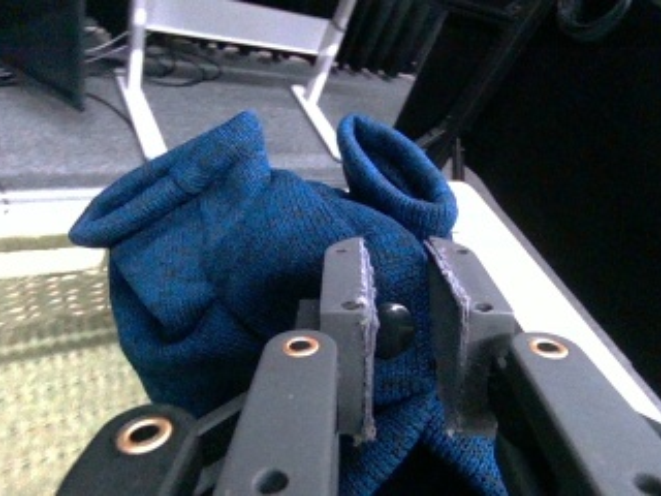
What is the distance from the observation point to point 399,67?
2.653 metres

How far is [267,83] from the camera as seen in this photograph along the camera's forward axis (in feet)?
6.915

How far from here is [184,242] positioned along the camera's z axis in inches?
6.23

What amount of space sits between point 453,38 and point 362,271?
5.291ft

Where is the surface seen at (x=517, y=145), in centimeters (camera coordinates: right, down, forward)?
(69.8, -38.2, 163.1)

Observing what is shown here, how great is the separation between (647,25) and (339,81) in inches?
58.50

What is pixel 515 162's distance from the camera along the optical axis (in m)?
1.646

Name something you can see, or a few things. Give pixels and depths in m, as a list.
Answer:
- basket [3,342]: 0.372 m
- knit garment [230,257]: 0.143 m

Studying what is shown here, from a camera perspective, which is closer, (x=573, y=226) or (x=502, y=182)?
(x=573, y=226)

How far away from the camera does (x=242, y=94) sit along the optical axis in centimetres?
197.6

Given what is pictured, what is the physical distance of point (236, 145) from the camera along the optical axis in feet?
0.528

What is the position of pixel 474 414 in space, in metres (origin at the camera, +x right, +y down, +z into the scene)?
(0.027, 0.031, 0.082)

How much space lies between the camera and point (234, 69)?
2.089 meters

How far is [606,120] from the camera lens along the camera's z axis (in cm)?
134.5

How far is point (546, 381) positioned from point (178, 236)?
5.14 inches

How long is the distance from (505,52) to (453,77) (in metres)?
0.192

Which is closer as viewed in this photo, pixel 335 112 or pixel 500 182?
pixel 500 182
